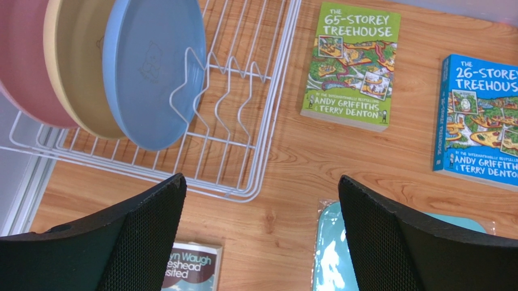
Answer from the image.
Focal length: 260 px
- If you read the photo like a line of Hebrew text, does the pink plate at (26, 87) come before or after the middle?
- after
- After spinning the image half a turn, is the blue plate at (155, 26) on the right-hand side?
- yes
